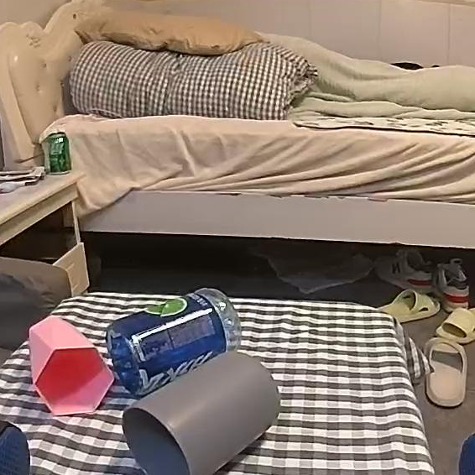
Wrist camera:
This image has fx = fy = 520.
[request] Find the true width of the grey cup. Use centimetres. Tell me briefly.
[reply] About 6.6 cm.
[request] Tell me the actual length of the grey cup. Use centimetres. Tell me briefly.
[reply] My estimate is 11.9 cm.
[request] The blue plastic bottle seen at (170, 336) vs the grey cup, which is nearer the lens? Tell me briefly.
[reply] Should be the grey cup.
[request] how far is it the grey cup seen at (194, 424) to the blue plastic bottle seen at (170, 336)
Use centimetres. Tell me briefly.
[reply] They're about 12.8 cm apart.
